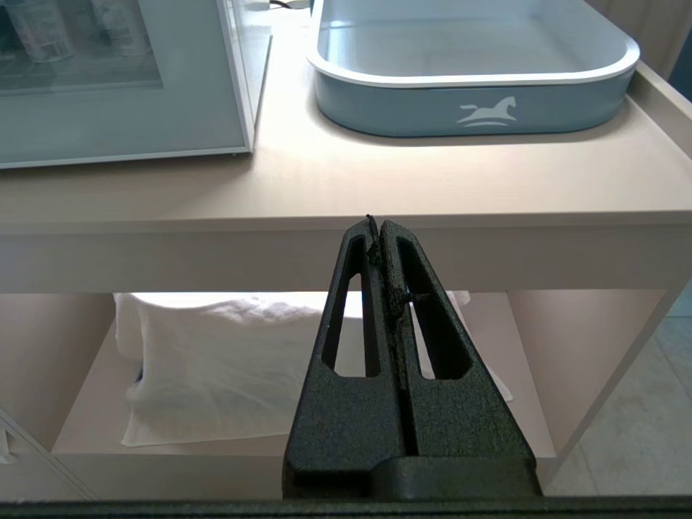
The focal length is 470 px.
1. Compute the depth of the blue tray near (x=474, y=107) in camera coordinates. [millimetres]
Estimated at 455 millimeters.
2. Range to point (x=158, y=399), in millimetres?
That's 764 millimeters.
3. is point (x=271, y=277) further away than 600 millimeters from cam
no
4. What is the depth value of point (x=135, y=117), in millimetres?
It's about 411 millimeters away.
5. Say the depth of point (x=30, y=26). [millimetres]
It's about 361 millimeters away.
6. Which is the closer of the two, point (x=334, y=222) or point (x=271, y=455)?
Point (x=334, y=222) sits closer.
